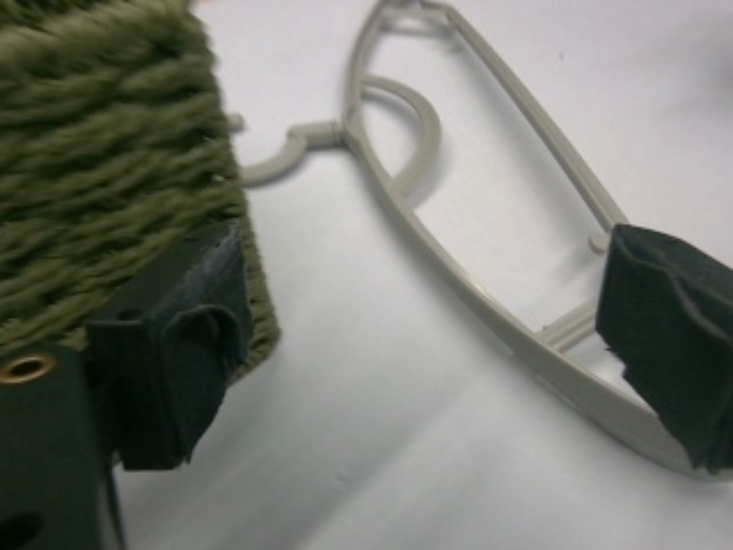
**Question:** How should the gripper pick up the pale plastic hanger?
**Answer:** Close the jaws gently on one of its thin bars so the plastic doesn't bend or snap.

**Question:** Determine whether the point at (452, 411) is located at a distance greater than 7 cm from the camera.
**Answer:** yep

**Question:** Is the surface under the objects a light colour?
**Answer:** Yes, it is whitish.

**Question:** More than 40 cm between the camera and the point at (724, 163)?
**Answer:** nope

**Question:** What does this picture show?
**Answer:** Two dark gripper jaws are over a whitish surface that holds a pale plastic clothes hanger and a green woven item that looks like a basket.

